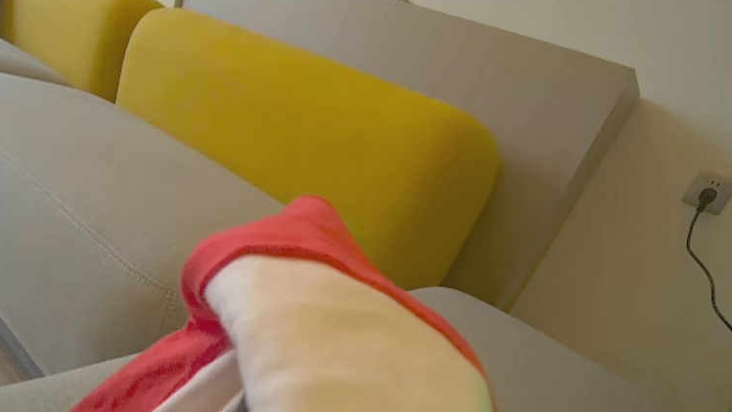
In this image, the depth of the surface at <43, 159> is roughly 0.7 m.
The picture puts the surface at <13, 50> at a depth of 1.4 m.
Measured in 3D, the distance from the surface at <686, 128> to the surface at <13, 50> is 1.9 m.
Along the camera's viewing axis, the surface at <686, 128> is 1.3 m out.
